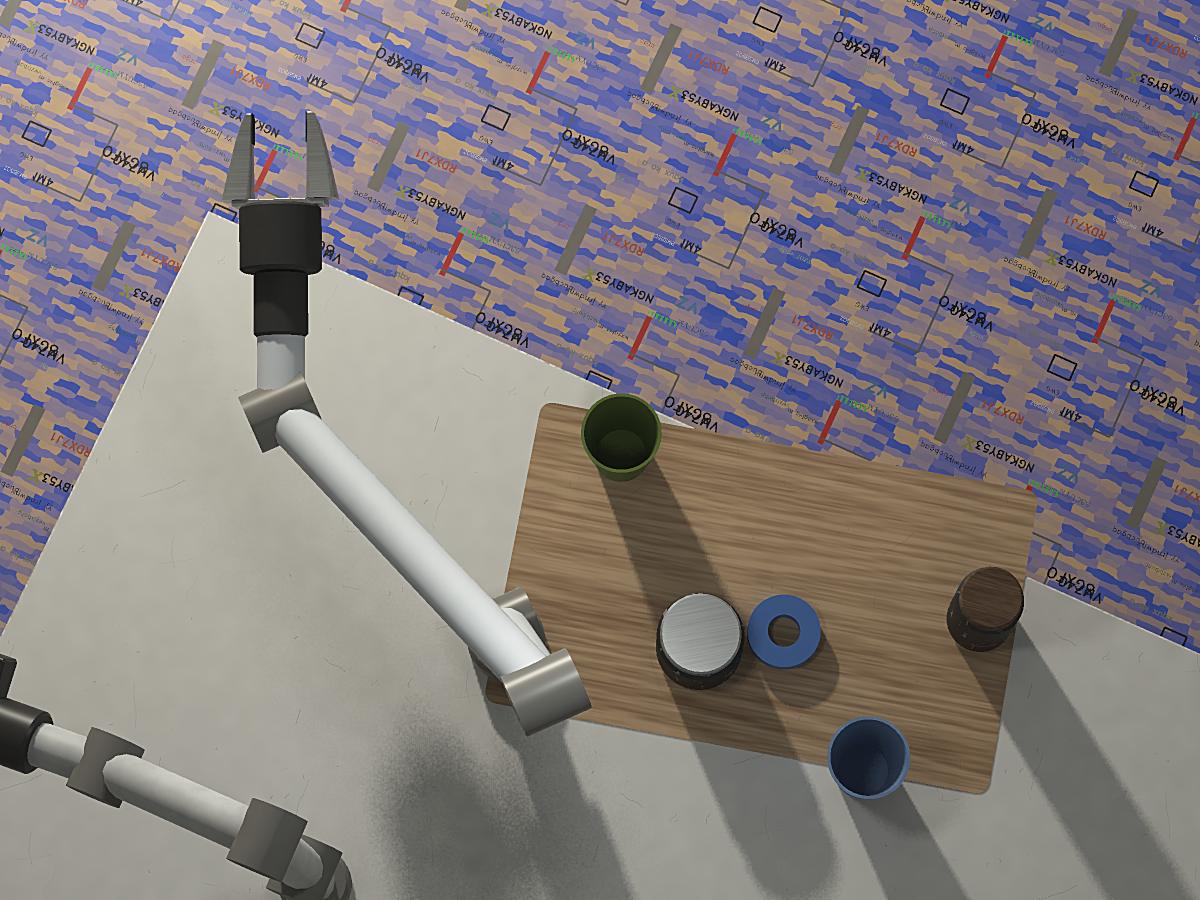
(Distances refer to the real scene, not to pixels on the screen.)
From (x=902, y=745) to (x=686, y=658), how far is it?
0.223 meters

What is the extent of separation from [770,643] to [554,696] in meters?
0.473

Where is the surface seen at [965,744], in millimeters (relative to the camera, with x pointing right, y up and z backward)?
(358, -288, -4065)

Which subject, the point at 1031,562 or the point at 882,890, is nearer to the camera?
the point at 882,890

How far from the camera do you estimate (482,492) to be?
4116mm

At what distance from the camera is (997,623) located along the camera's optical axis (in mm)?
3944

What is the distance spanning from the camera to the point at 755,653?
4066 millimetres

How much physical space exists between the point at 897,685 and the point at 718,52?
3.699 feet

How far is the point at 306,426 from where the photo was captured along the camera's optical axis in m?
3.839

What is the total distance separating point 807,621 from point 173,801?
69.8 centimetres

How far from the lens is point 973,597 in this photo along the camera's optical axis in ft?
12.957

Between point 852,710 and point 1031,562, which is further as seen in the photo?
point 1031,562

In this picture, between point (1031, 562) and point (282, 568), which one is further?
point (1031, 562)

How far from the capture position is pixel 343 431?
412.8cm

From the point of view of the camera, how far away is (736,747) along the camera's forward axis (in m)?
4.065

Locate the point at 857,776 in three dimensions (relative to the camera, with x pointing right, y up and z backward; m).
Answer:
(0.252, -0.319, -4.055)

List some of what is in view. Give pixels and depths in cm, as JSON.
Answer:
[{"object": "cup", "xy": [868, 757], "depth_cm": 405.9}]

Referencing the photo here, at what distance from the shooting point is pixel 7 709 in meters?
3.815
